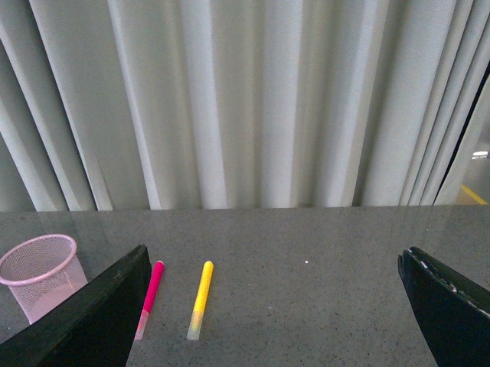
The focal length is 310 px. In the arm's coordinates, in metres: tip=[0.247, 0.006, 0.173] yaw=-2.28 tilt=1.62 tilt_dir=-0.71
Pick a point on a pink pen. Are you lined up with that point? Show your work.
Pink pen: pixel (158, 267)
Spot straight below the gripper: below the picture
Gap right in the picture: about -0.159 m
Gap up in the picture: about 0.302 m
Picture right, in the arm's axes = (cos(yaw), sin(yaw)) = (cos(-2.28), sin(-2.28)) = (-0.651, -0.759)
Picture up, in the arm's axes = (-sin(yaw), cos(yaw)) = (0.759, -0.651)
Move = gap right * picture right + gap up * picture up = -0.159 * (-0.651, -0.759) + 0.302 * (0.759, -0.651) = (0.333, -0.076) m
Goal = tip + move = (0.247, 0.006) + (0.333, -0.076) = (0.580, -0.070) m
Distance to move = sqrt(0.333^2 + (-0.076)^2) = 0.342 m
Lined up (within 0.02 m)? 0.342 >= 0.02, so no
